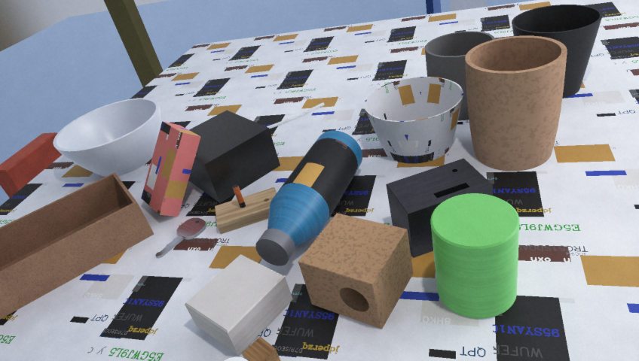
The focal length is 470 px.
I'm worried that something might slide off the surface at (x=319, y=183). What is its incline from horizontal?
about 40°
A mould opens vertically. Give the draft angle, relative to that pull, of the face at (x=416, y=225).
about 0°
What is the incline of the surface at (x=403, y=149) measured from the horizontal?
about 76°
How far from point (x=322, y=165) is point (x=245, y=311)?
about 15.5 centimetres
